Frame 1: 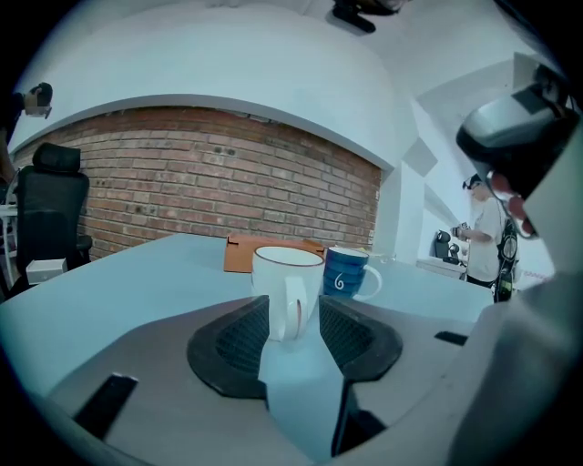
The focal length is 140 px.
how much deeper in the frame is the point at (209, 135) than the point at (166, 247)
The point at (209, 135) sits 22.5 cm further back.
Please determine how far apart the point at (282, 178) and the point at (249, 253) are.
That's roughly 53.8 cm.
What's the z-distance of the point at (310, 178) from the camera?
76.1 cm.
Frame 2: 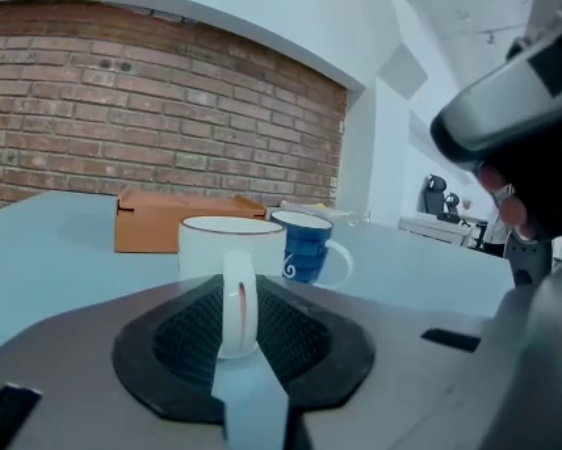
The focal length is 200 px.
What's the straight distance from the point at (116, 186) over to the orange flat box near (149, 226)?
Approximately 43.1 cm.
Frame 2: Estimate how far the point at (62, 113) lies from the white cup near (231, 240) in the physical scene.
I get 72.5 cm.
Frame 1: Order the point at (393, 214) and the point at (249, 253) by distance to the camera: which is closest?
The point at (249, 253), it seems.
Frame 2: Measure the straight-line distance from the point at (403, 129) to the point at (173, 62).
Roughly 122.1 cm in a straight line.
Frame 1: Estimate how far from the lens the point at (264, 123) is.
The depth is 63.9 cm.
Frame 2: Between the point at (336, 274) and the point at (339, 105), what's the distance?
That's roughly 96.4 cm.
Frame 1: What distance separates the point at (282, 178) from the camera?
It's about 71.0 cm away.
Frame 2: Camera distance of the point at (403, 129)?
It's roughly 102.8 cm from the lens.
